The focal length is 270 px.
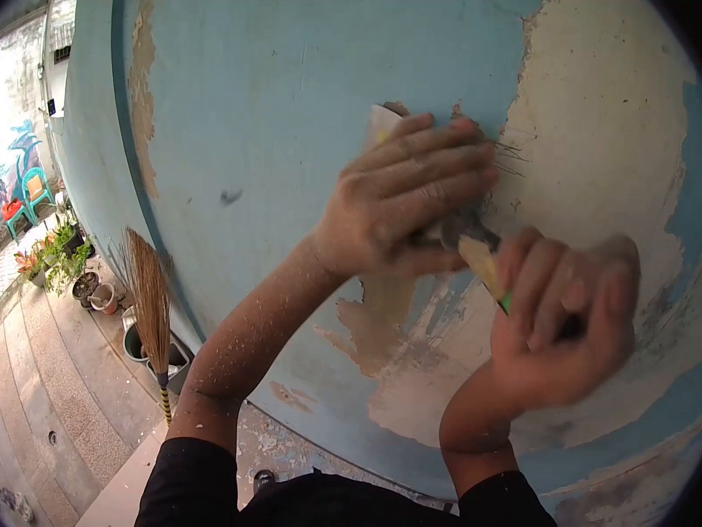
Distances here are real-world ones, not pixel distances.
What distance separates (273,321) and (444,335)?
204 mm

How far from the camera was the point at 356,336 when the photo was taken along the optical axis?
40.1 centimetres

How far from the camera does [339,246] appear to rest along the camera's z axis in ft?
0.674

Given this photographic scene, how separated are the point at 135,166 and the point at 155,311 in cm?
49.7

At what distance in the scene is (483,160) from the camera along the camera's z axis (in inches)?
5.91

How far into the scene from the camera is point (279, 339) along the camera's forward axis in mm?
251

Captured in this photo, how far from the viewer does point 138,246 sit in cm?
64.7

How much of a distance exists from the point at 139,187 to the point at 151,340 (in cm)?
59.5

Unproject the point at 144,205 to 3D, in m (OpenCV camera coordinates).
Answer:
(-0.503, -0.146, 0.509)

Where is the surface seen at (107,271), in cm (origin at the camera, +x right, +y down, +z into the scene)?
(-235.4, 7.0, 182.8)

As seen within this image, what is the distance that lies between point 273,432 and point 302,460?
23.1cm

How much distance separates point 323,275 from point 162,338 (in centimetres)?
89.2

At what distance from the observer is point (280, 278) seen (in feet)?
0.787

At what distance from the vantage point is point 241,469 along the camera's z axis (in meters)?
1.070

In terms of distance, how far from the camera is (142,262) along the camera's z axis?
0.667 meters

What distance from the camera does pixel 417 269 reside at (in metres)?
0.191

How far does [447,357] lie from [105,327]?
2269 mm

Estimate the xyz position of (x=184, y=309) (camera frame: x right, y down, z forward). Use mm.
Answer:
(-580, 161, 805)
